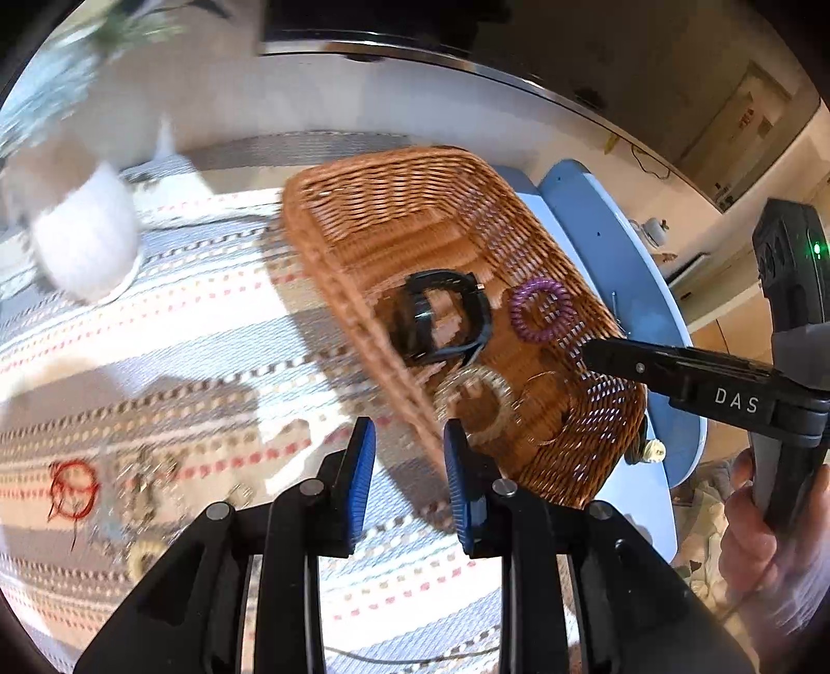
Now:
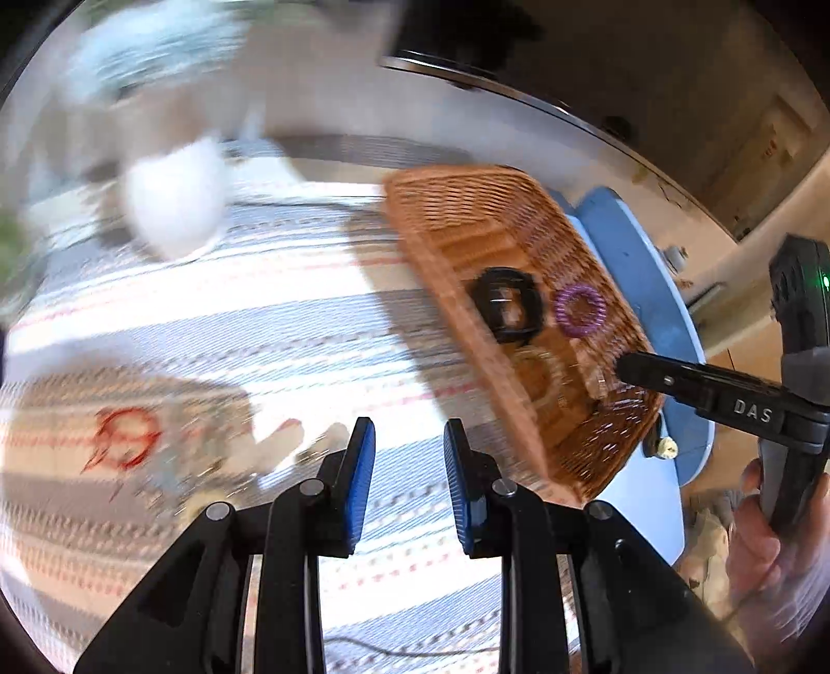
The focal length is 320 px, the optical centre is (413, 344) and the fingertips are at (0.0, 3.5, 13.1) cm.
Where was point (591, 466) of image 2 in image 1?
[561, 493]
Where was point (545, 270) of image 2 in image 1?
[499, 264]
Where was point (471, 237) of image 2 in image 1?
[406, 233]
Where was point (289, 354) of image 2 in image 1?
[205, 395]
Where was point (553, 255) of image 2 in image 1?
[507, 244]
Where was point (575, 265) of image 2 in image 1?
[533, 254]
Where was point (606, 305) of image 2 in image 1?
[572, 299]
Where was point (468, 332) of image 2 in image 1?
[380, 362]
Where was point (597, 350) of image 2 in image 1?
[564, 354]
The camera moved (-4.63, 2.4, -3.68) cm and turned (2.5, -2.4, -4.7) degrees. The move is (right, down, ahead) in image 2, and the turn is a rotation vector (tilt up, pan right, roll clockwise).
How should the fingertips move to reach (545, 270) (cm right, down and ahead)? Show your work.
Match in image 1: (499, 264)
Lens distortion: too large to triangulate
Depth ≈ 31.0 cm
Right of the camera ≈ 14.0 cm
Down from the camera ≈ -7.8 cm
Offset = (right, down, depth) - fingertips = (14.0, -7.8, 31.0) - (0.0, 3.5, 13.1) = (14.0, -11.3, 17.9) cm
Between the fingers? no
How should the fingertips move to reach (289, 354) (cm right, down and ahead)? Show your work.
Match in image 1: (205, 395)
Lens distortion: too large to triangulate
Depth ≈ 22.2 cm
Right of the camera ≈ -9.1 cm
Down from the camera ≈ 0.7 cm
Offset = (right, down, depth) - fingertips = (-9.1, 0.7, 22.2) - (0.0, 3.5, 13.1) = (-9.1, -2.8, 9.1) cm
Between the fingers? no
